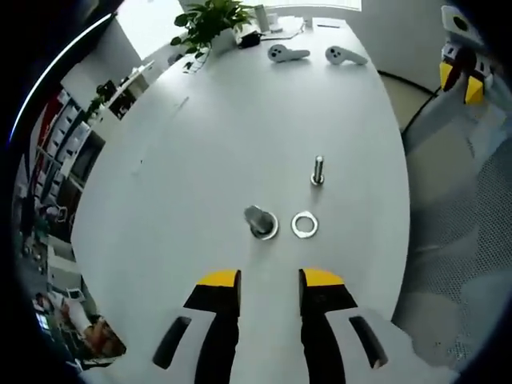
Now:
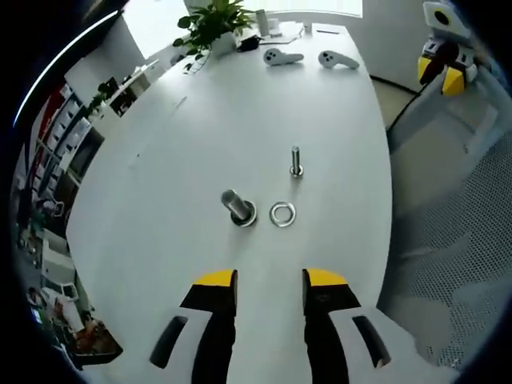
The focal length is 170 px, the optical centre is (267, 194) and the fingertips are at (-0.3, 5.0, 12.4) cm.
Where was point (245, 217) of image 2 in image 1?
[266, 230]
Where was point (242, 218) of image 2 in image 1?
[263, 232]
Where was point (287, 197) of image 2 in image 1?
[307, 206]
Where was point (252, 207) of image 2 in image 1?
[273, 220]
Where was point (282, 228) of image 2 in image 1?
[305, 239]
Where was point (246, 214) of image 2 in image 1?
[267, 228]
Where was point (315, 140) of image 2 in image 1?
[328, 142]
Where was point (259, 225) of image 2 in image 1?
[280, 236]
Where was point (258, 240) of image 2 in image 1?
[280, 251]
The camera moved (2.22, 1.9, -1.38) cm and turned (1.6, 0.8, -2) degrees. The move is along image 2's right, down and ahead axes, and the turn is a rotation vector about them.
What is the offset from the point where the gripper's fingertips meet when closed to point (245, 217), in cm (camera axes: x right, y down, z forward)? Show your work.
In image 1: (266, 230)
Lens distortion: small
Without the rotation = (266, 230) rotated by (-1.6, -0.8, 2) degrees = (262, 235)
Parallax in y = 235 - 217 = 18 px
Pixels from centre = 235 - 194 = 41 px
Depth = (focal length · move down - pixels from centre · move ahead) / parallax = (170 · 1.9 - 41 · (-1.38)) / 18 = (323 - (-56.58)) / 18 = 379.58 / 18 = 21.1 cm
Right of the camera = (x - centre x) · depth / focal length = (245 - 267) · 21.1 / 170 = -2.7 cm
Down from the camera = (y - centre y) · depth / focal length = (217 - 194) · 21.1 / 170 = 2.9 cm
From the fingertips = (right, down, depth) - fingertips = (-2.7, 2.9, 21.1) - (-0.3, 5.0, 12.4) = (-2.4, -2.1, 8.7) cm
Between the fingers? no
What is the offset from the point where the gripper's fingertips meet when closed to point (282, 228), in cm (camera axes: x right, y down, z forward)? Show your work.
In image 1: (305, 239)
Lens distortion: small
Without the rotation = (305, 239) rotated by (-1.6, -0.8, 2) degrees = (301, 245)
Parallax in x = 301 - 282 = 19 px
Pixels from centre = 301 - 267 = 34 px
Depth = (focal length · move right - pixels from centre · move ahead) / parallax = (170 · 2.22 - 34 · (-1.38)) / 19 = (377.4 - (-46.92)) / 19 = 424.32 / 19 = 22.3 cm
Right of the camera = (x - centre x) · depth / focal length = (282 - 267) · 22.3 / 170 = 2.0 cm
Down from the camera = (y - centre y) · depth / focal length = (228 - 194) · 22.3 / 170 = 4.5 cm
From the fingertips = (right, down, depth) - fingertips = (2.0, 4.5, 22.3) - (-0.3, 5.0, 12.4) = (2.3, -0.5, 9.9) cm
Between the fingers? no
